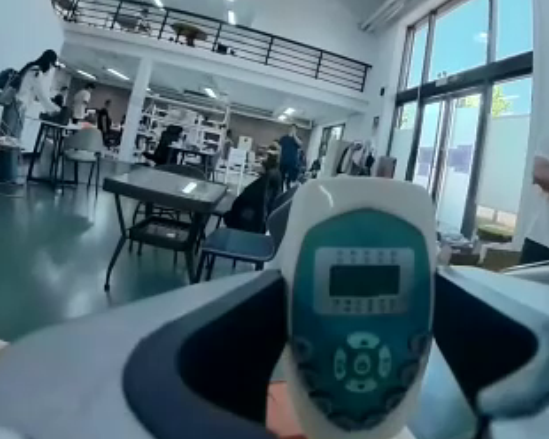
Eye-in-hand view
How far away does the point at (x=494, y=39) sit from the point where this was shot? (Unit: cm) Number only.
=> 225
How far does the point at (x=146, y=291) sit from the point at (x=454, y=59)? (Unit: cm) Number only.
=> 487
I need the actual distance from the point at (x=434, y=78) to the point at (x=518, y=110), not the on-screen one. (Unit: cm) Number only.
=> 194
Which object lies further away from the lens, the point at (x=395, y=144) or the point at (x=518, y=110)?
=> point at (x=395, y=144)
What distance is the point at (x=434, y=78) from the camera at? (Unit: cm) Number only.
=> 362
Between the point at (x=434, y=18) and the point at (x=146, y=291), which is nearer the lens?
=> point at (x=146, y=291)
